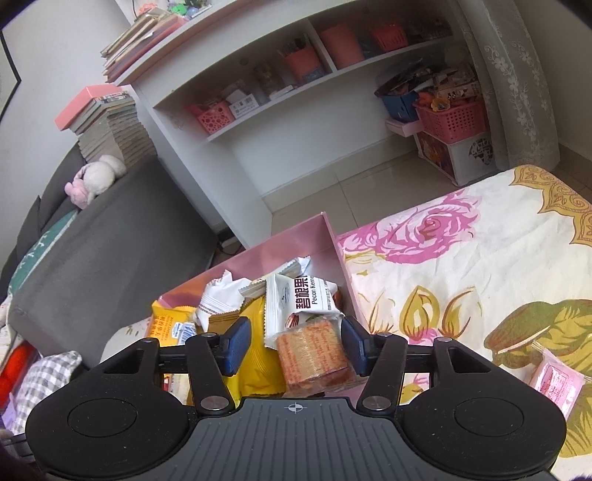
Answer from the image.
camera proximity pixel column 271, row 71 vs pixel column 326, row 134 = pixel column 271, row 71
farther from lens, pixel column 168, row 239 or pixel column 515, row 243 = pixel column 168, row 239
pixel column 326, row 134 distance from pixel column 175, row 212 (cm) = 66.2
pixel column 175, row 212/pixel column 67, row 334 farther from lens = pixel column 175, row 212
pixel column 140, row 158 depth from viewpoint (cm) = 85.0
